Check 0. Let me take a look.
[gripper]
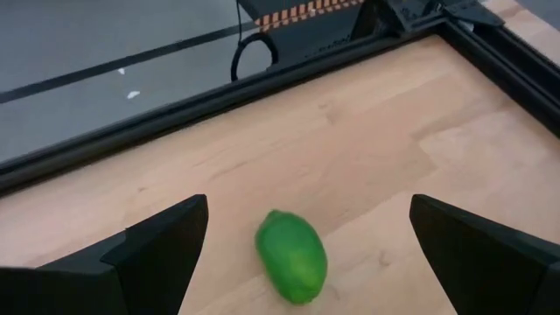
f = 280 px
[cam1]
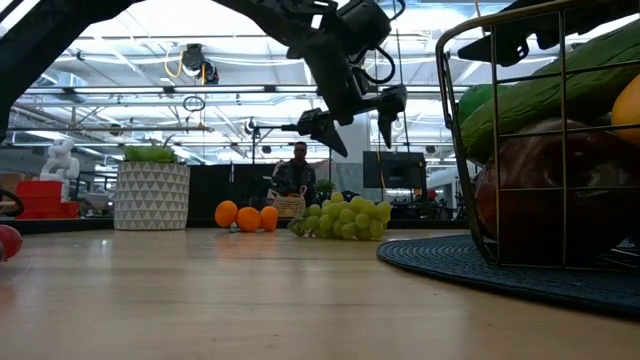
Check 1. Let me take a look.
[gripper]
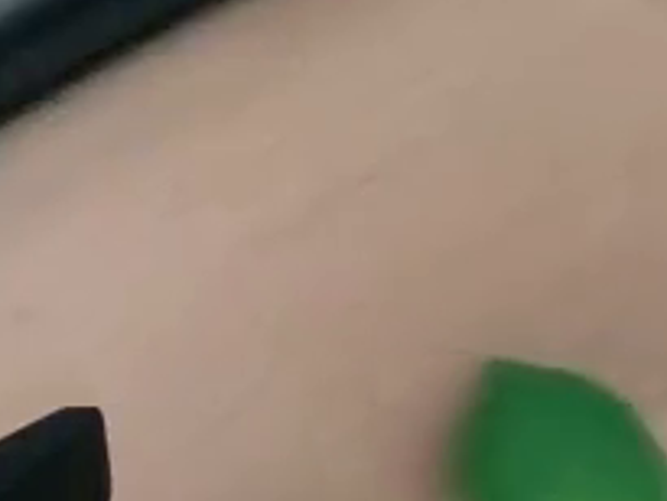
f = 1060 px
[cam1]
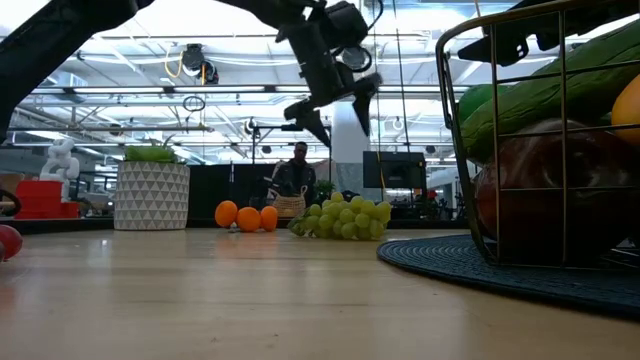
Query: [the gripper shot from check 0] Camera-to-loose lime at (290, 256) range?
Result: Estimated at 19.0 cm.
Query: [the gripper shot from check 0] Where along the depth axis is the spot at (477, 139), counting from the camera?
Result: It's about 30.5 cm away.
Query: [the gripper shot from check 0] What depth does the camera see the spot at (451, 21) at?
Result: 37.6 cm or so.
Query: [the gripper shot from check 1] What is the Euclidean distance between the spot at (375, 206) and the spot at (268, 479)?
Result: Around 7.6 cm, point to point.
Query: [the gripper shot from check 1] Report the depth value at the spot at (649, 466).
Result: 22.4 cm from the camera.
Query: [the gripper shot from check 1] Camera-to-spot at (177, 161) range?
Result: Close to 27.8 cm.
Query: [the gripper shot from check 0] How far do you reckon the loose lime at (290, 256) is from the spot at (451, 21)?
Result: ~38.3 cm
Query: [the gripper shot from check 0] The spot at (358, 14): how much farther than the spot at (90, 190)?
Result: Estimated 15.9 cm.
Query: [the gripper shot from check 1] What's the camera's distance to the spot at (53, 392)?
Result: 26.2 cm or so.
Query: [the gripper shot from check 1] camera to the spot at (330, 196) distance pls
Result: It's roughly 27.8 cm from the lens.
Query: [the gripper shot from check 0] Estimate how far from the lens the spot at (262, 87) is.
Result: Close to 29.4 cm.
